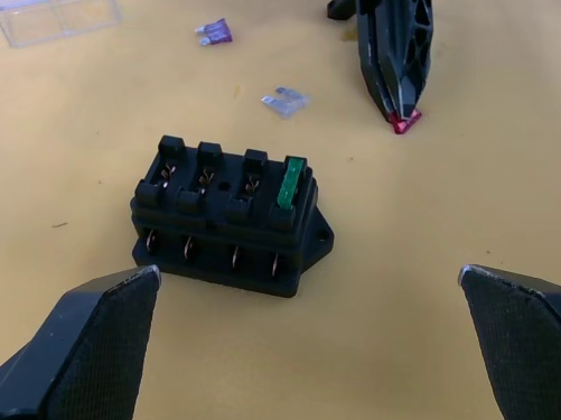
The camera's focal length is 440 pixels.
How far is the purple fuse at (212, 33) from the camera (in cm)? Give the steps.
Real size ≈ 2.0 cm
Endpoints: (198, 37), (230, 29)
Size in the image = √((230 - 198)² + (37 - 29)²) = 33 px
Depth = focal length · real size / size in the image = 440 · 2.0 / 33 = 26.7 cm
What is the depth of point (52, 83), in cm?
24.1
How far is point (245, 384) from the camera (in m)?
0.150
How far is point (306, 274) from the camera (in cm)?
17.6
